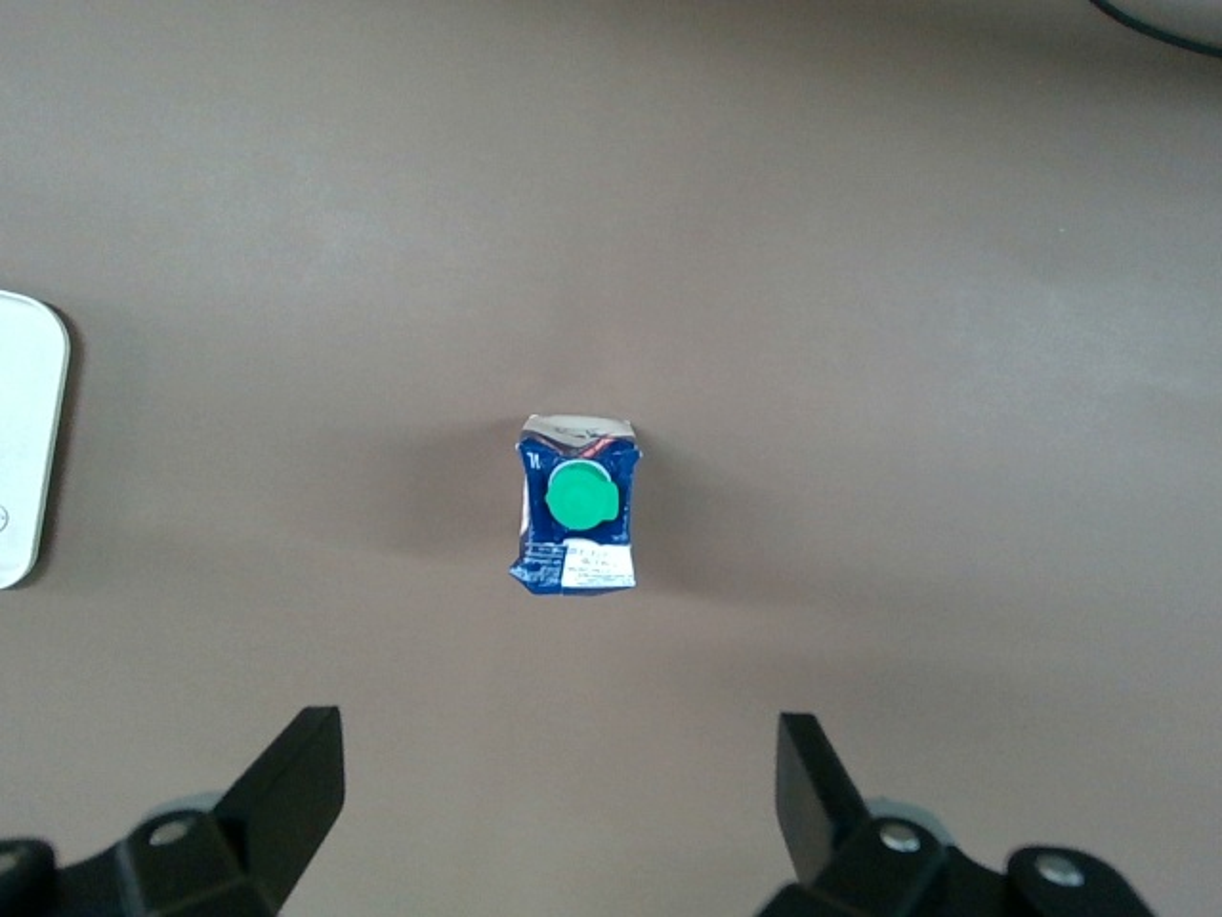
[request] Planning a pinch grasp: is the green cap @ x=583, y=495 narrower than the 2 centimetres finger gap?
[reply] No.
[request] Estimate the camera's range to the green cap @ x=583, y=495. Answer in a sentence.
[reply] The green cap @ x=583, y=495 appears at a camera distance of 13.9 inches.
